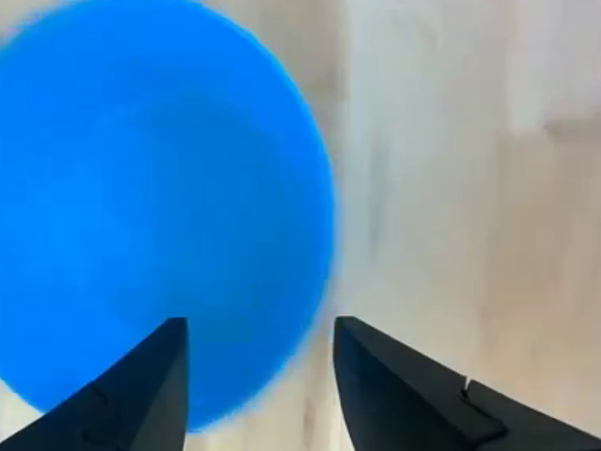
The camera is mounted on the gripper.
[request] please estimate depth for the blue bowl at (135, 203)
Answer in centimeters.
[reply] Approximately 18.0 centimeters.
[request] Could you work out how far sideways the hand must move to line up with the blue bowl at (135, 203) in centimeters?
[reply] Roughly 4.2 centimeters to the left for the blue bowl at (135, 203).
